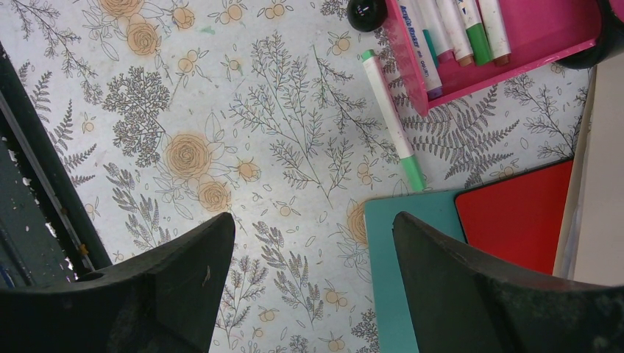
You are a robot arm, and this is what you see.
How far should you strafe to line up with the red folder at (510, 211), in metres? Roughly 0.164 m to the right for the red folder at (510, 211).
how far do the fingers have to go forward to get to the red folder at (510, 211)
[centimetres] About 6.8 cm.
